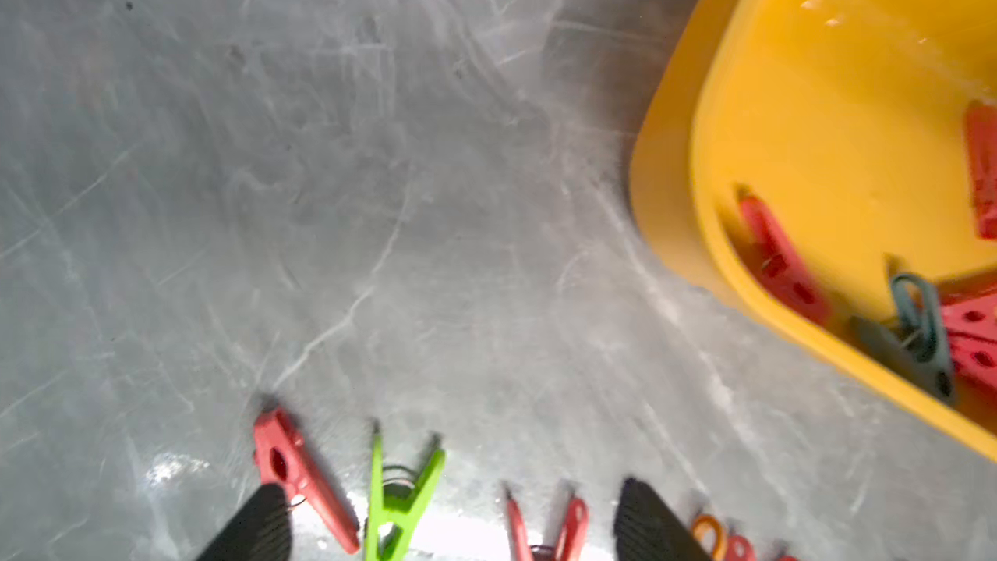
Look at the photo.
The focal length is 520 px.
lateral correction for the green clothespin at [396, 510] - left
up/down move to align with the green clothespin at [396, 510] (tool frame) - down 0.09 m
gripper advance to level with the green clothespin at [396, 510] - 0.06 m
